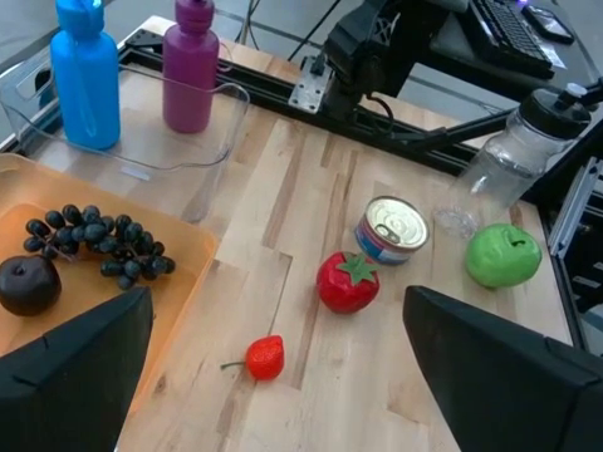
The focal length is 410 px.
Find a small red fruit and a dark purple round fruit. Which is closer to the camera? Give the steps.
Small red fruit: pixel (348, 284), depth ≈ 41.9 cm
Dark purple round fruit: pixel (28, 286), depth ≈ 35.8 cm
Compare the depths: 35.8 < 41.9
Closer: dark purple round fruit
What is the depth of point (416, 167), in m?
0.666
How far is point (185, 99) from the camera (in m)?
0.555
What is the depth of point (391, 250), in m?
0.497
